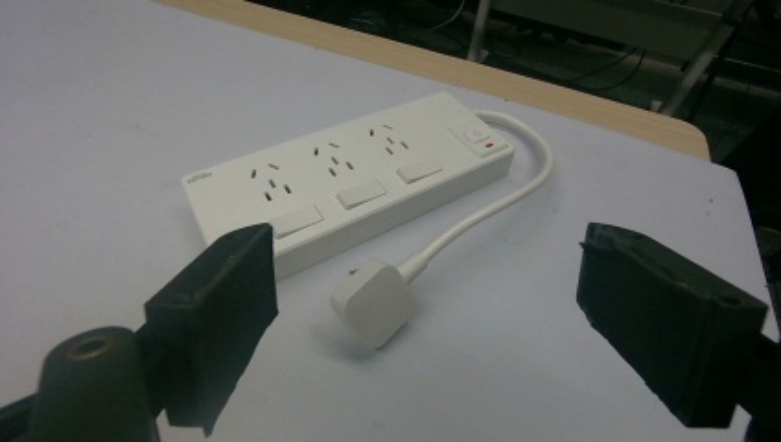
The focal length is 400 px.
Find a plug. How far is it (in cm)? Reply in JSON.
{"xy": [373, 301], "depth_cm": 19.6}
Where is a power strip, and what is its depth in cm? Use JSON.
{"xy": [345, 181], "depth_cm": 25.6}
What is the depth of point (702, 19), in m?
1.290
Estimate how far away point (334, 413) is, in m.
0.189
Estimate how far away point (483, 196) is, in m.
0.291
